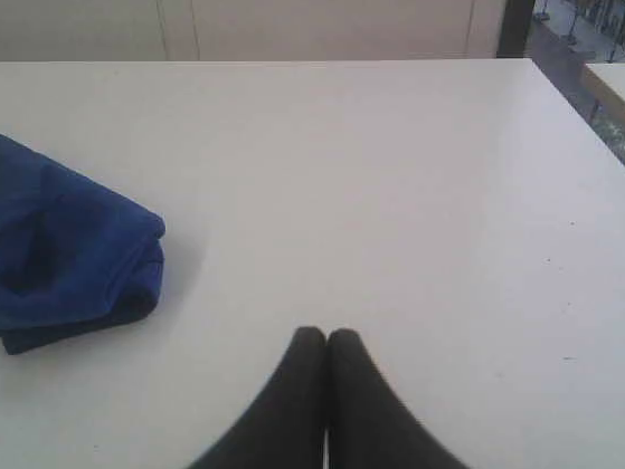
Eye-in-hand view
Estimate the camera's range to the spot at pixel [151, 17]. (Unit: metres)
That's 0.806 metres.
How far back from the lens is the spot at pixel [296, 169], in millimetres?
That's 481 millimetres.
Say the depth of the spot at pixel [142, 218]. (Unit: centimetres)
Roughly 34.2 centimetres.
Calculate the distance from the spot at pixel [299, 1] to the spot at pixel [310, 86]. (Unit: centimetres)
They're about 24.7 centimetres apart.
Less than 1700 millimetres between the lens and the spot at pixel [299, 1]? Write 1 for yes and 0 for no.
1
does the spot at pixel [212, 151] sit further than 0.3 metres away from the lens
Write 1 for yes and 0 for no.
1
